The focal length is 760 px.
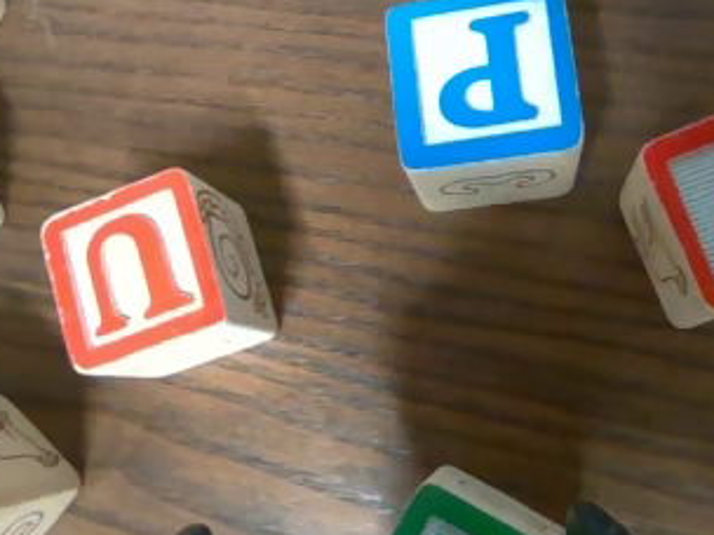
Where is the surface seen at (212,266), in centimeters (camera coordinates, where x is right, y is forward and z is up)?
(-2.5, 13.2, 0.0)

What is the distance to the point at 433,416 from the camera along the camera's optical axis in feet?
0.488

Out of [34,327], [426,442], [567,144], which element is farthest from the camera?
[34,327]

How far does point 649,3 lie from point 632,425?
8.4cm

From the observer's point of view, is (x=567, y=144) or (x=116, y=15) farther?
(x=116, y=15)

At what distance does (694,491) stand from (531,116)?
0.245ft

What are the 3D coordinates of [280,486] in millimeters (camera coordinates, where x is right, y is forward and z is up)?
(-15, 153, -45)

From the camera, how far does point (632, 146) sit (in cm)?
14.9

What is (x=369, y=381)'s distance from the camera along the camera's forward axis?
0.153 m

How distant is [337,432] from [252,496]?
0.022m

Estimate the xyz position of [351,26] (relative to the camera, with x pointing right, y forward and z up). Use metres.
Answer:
(-0.001, 0.166, 0.052)

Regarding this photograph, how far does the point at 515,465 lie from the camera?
0.144 meters

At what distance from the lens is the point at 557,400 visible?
14.4 centimetres

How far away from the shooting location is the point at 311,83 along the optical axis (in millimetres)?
166

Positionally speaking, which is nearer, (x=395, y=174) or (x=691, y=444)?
(x=691, y=444)

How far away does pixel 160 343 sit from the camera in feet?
0.431

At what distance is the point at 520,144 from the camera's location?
0.124m

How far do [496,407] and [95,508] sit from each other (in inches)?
3.45

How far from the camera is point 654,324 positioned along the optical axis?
143 millimetres

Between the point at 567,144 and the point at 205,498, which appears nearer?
the point at 567,144

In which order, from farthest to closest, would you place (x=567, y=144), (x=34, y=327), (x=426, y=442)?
(x=34, y=327), (x=426, y=442), (x=567, y=144)

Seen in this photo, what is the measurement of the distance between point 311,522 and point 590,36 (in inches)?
4.43

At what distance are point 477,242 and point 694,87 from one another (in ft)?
0.168
